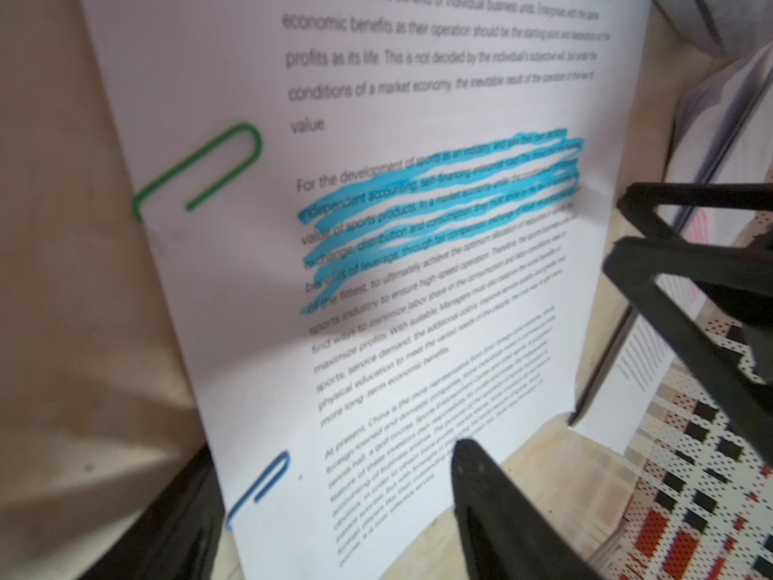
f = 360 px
[INFO] alignment offset from the gripper axis to the green paperclip at x=215, y=143: left 1.0 inches and up 2.9 inches
[INFO] the blue paperclip at x=283, y=456 offset left or right of the gripper: left 0.6 inches
[INFO] the blue paperclip at x=283, y=456 along-axis offset from the gripper tips: 0.4 inches
